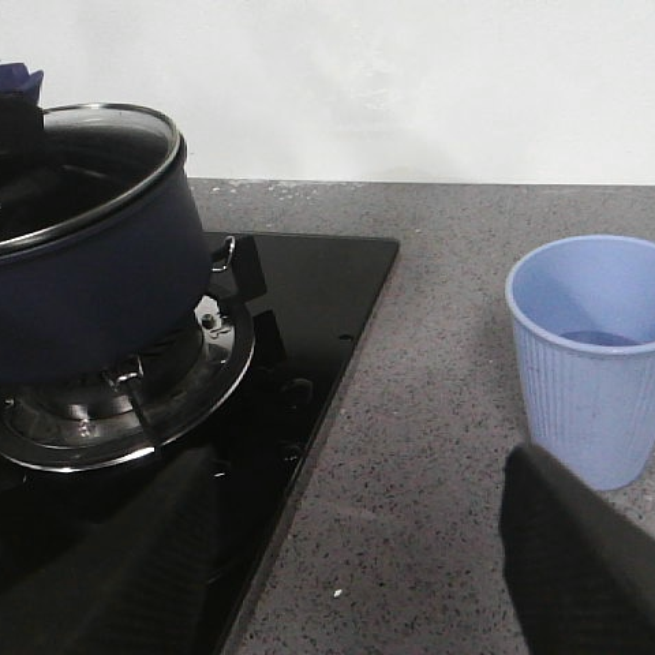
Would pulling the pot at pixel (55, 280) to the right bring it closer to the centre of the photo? yes
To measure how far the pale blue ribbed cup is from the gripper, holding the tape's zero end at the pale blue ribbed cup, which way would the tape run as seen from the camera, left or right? left
